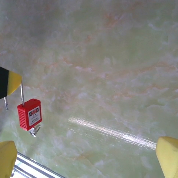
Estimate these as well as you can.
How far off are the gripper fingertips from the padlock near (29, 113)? about 180 mm
